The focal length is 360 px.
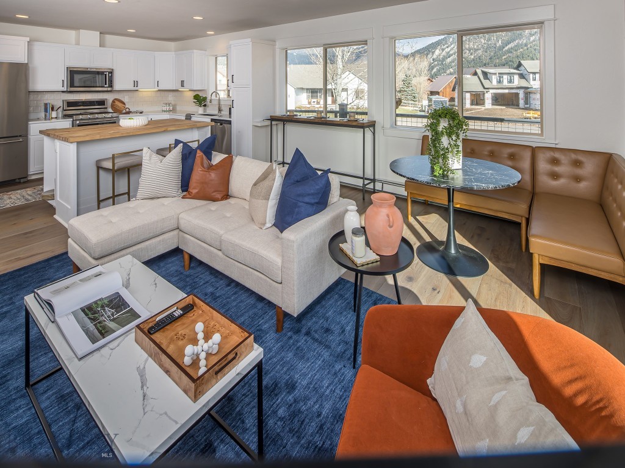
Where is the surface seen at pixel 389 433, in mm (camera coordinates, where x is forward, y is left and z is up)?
(1013, -217, -565)

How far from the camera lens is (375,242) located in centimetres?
197

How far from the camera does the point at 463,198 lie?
11.6 feet

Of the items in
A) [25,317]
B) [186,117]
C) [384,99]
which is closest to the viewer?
[25,317]

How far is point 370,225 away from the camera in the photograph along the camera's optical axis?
76.6 inches

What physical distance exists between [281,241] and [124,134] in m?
2.50

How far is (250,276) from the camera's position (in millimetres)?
2297

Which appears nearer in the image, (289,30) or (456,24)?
(456,24)

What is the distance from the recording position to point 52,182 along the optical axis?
406 cm

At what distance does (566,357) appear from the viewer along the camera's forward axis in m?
0.96

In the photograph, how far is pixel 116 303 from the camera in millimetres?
1734

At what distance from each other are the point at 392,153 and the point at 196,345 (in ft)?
13.4

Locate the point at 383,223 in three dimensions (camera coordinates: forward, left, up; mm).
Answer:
(1903, -378, 54)

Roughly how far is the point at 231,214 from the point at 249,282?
683 mm

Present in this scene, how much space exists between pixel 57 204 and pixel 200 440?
344 centimetres

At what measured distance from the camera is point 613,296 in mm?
2496

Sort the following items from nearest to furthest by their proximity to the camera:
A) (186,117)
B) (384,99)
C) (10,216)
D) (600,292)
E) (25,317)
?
(25,317) < (600,292) < (10,216) < (384,99) < (186,117)

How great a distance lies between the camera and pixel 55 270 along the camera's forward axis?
2.77 metres

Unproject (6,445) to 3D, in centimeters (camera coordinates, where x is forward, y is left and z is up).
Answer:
(142, 121, -84)

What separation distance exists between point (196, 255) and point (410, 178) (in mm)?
1713

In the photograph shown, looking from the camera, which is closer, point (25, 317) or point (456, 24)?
point (25, 317)

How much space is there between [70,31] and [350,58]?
4996mm

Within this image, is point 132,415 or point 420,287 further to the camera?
point 420,287
